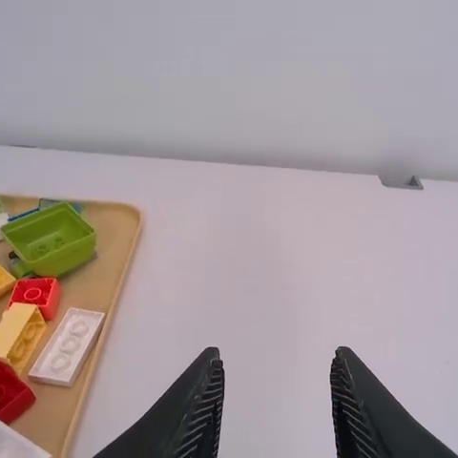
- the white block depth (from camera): 307 millimetres
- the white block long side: 66 millimetres
